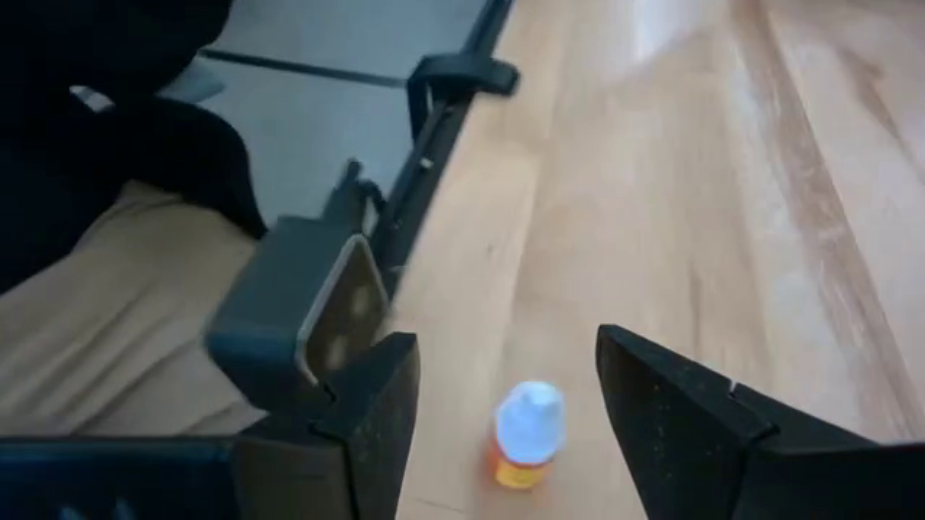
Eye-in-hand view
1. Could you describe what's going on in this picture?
A dark two-jawed gripper reaches over a light wooden tabletop, with a small bottle with a whitish cap and a red and yellow lower part standing between its jaws. Along the table's edge runs a black rail with dark fittings attached. Someone in tan trousers and dark clothing is at the left, and the picture is a bit blurry.
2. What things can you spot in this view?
I can see a wooden tabletop, a small bottle with a pale cap, two dark gripper jaws, a black rail with a dark boxy device, a grey floor, and part of a person in tan trousers.
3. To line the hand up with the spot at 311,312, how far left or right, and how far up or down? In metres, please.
left: 0.047 metres, then up: 0.006 metres
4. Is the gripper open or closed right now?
The gripper is open, with a wide gap between its two dark jaws.
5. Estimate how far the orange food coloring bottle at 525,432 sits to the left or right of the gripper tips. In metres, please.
right: 0.004 metres
